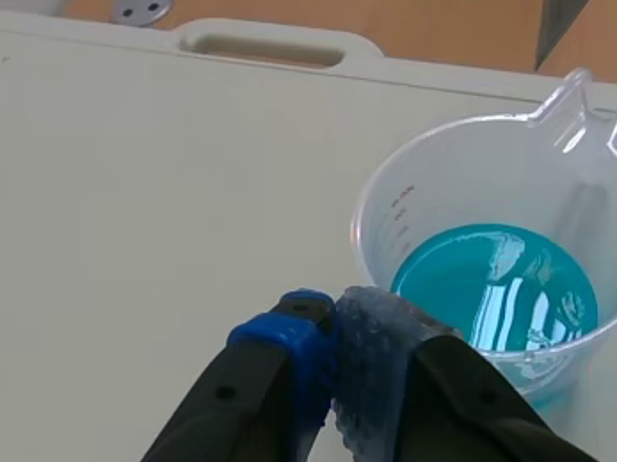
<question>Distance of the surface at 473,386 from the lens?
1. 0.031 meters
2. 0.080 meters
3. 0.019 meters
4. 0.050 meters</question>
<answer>2</answer>
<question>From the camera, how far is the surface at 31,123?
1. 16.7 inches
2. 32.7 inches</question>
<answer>1</answer>
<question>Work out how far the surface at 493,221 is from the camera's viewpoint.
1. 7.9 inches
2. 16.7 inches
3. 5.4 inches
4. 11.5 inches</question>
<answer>4</answer>
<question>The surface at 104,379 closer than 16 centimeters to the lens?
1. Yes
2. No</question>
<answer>2</answer>
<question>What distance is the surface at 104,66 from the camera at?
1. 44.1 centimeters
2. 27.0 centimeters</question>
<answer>1</answer>
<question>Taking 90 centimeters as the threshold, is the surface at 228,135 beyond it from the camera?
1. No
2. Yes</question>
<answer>1</answer>
